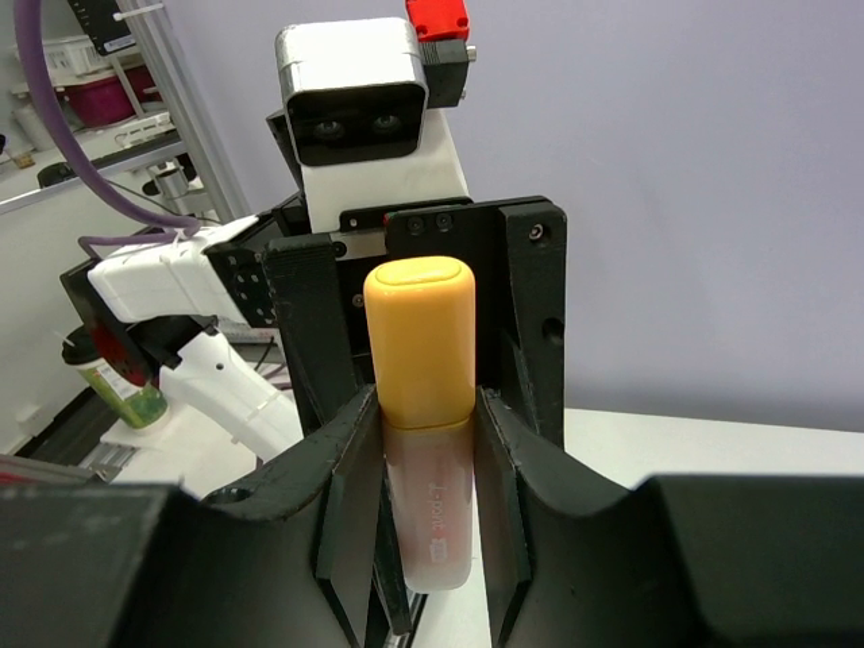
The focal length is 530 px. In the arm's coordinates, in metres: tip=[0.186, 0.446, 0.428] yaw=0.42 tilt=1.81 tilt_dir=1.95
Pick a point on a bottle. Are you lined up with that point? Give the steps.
Bottle: pixel (419, 297)
Spot straight below the gripper: (427, 396)
Gap right in the picture ~ 0.006 m
Gap up in the picture ~ -0.014 m, after correcting for the viewing angle (in raw pixels, the point is above the landing spot)
Picture right, in the arm's axes = (cos(yaw), sin(yaw)) = (cos(0.42), sin(0.42)) = (0.913, 0.408)
Picture up, in the arm's axes = (-sin(yaw), cos(yaw)) = (-0.408, 0.913)
Move = gap right * picture right + gap up * picture up = 0.006 * (0.913, 0.408) + (-0.014) * (-0.408, 0.913) = (0.011, -0.010) m
Goal = tip + move = (0.186, 0.446) + (0.011, -0.010) = (0.197, 0.436) m
Distance to move = sqrt(0.011**2 + (-0.010)**2) = 0.015 m
Lined up (within 0.02 m)? 0.015 < 0.02, so yes
